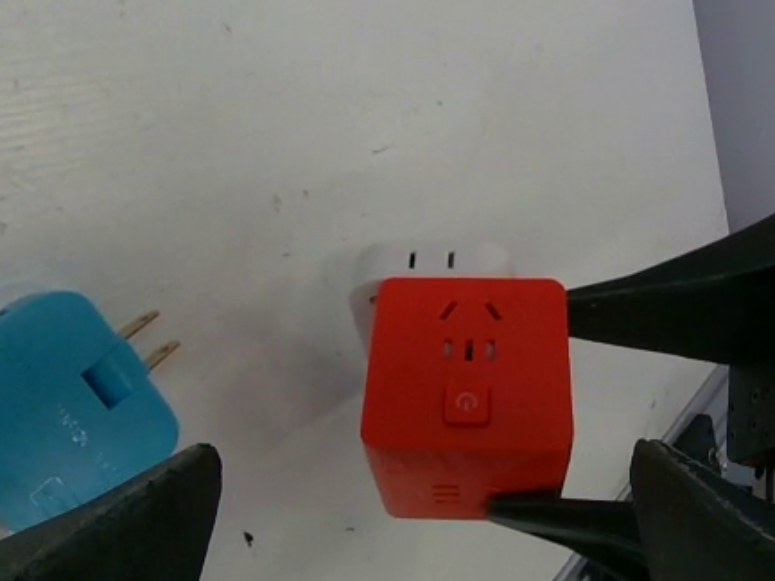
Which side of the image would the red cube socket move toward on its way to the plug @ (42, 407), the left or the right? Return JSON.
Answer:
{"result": "left"}
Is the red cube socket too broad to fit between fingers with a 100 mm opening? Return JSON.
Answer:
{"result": false}
